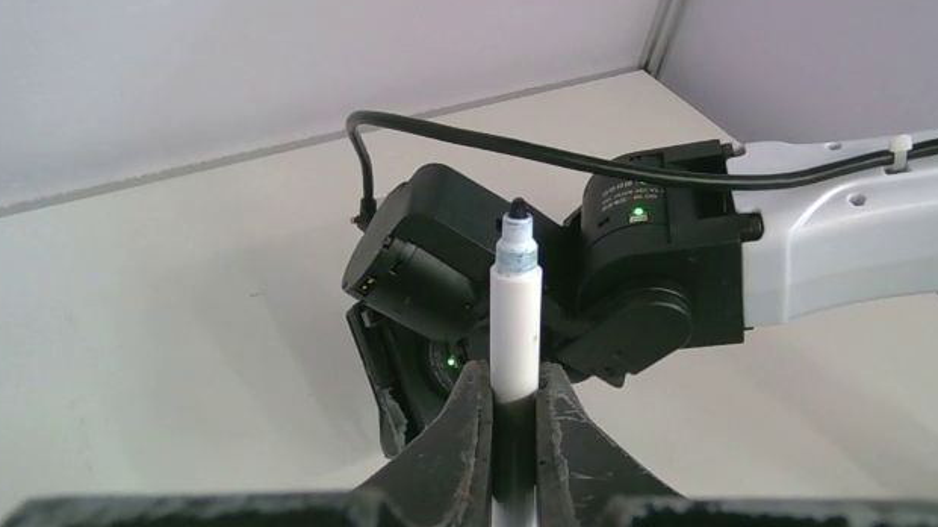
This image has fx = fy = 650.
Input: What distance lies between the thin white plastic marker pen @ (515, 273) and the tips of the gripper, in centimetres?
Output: 4.3 cm
